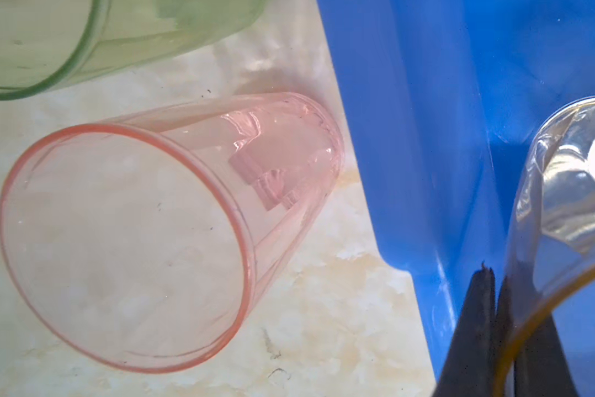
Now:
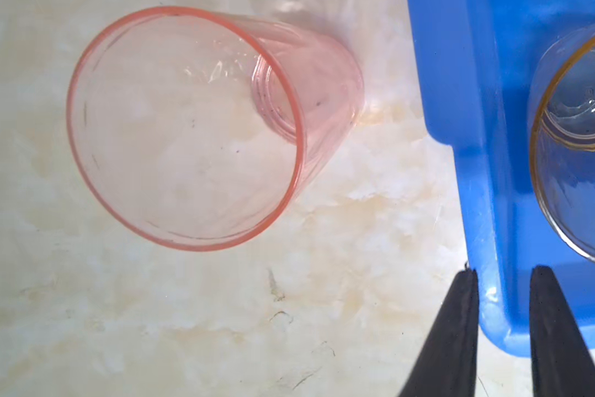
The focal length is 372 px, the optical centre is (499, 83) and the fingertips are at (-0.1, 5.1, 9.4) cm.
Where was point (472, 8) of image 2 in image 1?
[423, 99]
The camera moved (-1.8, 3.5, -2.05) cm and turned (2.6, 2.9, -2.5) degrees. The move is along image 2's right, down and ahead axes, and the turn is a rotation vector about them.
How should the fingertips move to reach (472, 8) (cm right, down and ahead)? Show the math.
Match in image 1: (423, 99)
Lens distortion: small
With the camera's turn undone = (423, 99) rotated by (-2.6, -2.9, 2.5) degrees = (402, 112)
Disparity in y = 112 - 8 = 104 px
Pixels from centre = 112 - 83 = 29 px
Depth = (focal length * move down - pixels from centre * move ahead) / disparity = (372 * 3.5 - 29 * (-2.05)) / 104 = (1302 - (-59.45)) / 104 = 1361.45 / 104 = 13.1 cm
Right of the camera = (x - centre x) * depth / focal length = (472 - 499) * 13.1 / 372 = -1.0 cm
Down from the camera = (y - centre y) * depth / focal length = (8 - 83) * 13.1 / 372 = -2.6 cm
From the fingertips = (right, down, depth) - fingertips = (-1.0, -2.6, 13.1) - (-0.1, 5.1, 9.4) = (-0.9, -7.7, 3.7) cm
Between the fingers? no
